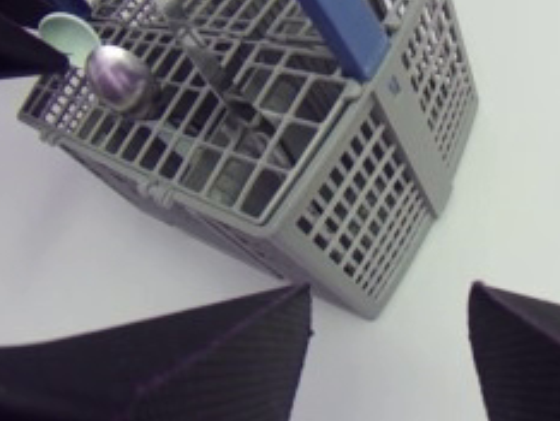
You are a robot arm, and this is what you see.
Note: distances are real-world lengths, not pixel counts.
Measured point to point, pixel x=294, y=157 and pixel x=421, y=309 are 12 cm apart.
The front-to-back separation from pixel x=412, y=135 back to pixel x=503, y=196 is 5 cm.
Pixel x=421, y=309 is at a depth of 26 cm.
